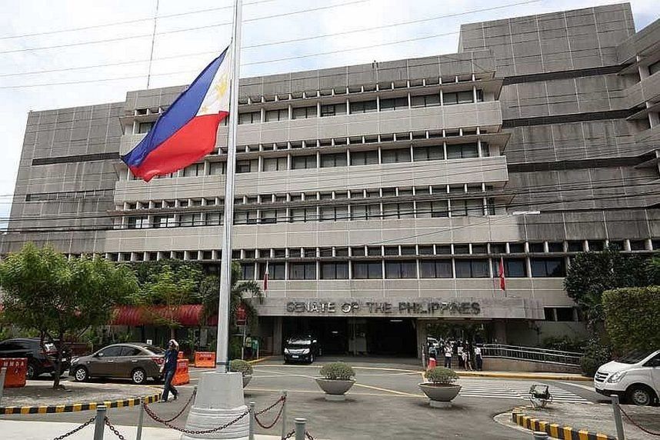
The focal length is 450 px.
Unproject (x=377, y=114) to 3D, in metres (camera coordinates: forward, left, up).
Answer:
(39.28, -4.16, 9.29)

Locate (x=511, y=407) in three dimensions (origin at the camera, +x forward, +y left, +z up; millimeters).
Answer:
(13836, -5630, -5796)

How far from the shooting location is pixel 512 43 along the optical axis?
140 ft

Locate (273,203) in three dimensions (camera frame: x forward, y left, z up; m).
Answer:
(38.81, 4.91, 1.44)

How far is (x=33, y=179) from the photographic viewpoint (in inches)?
1909

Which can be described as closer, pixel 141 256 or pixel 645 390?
pixel 645 390

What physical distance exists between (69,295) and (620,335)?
62.2ft

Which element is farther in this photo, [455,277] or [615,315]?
[455,277]

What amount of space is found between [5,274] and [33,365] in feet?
22.9

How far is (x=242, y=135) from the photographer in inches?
1629

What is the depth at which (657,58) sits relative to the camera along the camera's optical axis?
3731 cm

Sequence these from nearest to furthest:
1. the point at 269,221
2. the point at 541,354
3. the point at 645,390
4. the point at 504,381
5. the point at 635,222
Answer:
the point at 645,390 < the point at 504,381 < the point at 541,354 < the point at 635,222 < the point at 269,221

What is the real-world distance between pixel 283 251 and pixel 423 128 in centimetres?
1587

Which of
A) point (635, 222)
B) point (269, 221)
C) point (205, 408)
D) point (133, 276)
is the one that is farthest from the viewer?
point (269, 221)

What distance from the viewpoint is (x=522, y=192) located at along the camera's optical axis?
37.2 m

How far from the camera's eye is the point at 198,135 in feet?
31.2

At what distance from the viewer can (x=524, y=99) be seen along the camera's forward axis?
40.9 meters

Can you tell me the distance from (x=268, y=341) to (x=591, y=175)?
1198 inches

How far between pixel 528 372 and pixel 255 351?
1804 centimetres

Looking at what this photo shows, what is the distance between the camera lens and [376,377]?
2252 centimetres

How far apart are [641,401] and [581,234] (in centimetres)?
2209

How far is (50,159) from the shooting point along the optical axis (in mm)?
48781

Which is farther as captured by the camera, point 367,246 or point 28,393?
point 367,246
